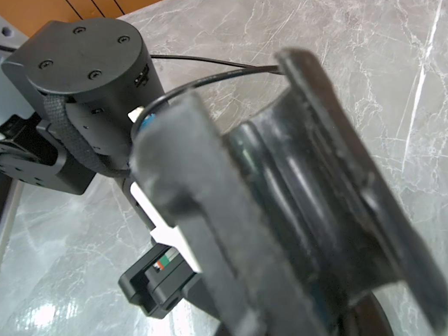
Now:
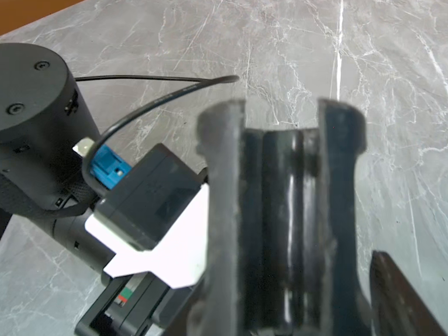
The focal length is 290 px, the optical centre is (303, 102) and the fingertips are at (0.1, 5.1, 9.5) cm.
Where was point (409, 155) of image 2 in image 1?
out of view
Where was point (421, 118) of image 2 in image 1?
out of view
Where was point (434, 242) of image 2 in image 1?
out of view
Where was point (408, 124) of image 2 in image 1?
out of view
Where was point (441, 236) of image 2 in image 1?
out of view
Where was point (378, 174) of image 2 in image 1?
[445, 221]
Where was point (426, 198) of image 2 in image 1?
out of view
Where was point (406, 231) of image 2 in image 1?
out of view
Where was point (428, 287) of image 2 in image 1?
out of view
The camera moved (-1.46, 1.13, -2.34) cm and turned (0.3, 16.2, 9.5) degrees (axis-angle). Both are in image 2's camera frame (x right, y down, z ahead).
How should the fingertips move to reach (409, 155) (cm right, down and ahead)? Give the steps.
In image 1: out of view, so can't triangulate
Depth ≈ 29.1 cm
Right of the camera ≈ 10.7 cm
Down from the camera ≈ 4.9 cm
From the fingertips = (right, down, depth) - fingertips = (10.7, 4.9, 29.1) - (0.1, 5.1, 9.5) = (10.6, -0.2, 19.6) cm
Between the fingers? no
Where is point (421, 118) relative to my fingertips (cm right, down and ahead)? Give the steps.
In image 1: out of view, so can't triangulate
Depth ≈ 31.7 cm
Right of the camera ≈ 13.0 cm
Down from the camera ≈ 1.6 cm
From the fingertips = (right, down, depth) - fingertips = (13.0, 1.6, 31.7) - (0.1, 5.1, 9.5) = (12.9, -3.5, 22.2) cm
Between the fingers? no
